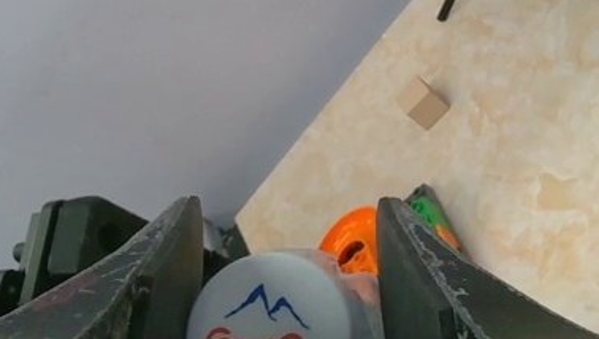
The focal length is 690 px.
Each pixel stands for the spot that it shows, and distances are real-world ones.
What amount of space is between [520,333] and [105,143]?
72.6 cm

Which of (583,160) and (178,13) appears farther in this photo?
(178,13)

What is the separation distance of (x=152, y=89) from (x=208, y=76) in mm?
63

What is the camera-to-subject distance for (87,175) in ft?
2.54

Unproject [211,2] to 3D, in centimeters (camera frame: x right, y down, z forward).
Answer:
(-9.5, -18.1, 73.0)

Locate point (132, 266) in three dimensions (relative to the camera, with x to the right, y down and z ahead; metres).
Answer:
(-0.025, 0.014, 0.103)

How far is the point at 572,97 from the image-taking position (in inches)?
20.19

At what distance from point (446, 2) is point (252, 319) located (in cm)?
59.8

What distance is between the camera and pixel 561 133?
1.653 feet

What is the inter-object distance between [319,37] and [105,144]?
27.1 cm

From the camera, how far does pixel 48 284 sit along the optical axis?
178 mm

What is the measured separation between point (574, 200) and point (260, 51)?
0.41 meters

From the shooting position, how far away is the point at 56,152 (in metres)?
0.75

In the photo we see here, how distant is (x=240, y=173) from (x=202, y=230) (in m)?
0.72

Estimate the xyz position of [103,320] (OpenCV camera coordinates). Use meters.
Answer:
(-0.023, 0.018, 0.083)

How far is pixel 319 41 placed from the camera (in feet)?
2.60

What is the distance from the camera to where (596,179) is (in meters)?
0.46

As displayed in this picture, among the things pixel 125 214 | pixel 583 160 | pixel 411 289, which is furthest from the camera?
pixel 583 160

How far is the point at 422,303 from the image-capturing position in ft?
0.31

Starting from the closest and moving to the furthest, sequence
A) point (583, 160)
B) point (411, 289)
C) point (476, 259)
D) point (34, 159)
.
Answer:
point (411, 289) < point (583, 160) < point (476, 259) < point (34, 159)

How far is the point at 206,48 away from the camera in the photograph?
0.75 metres

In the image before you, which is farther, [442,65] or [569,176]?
[442,65]
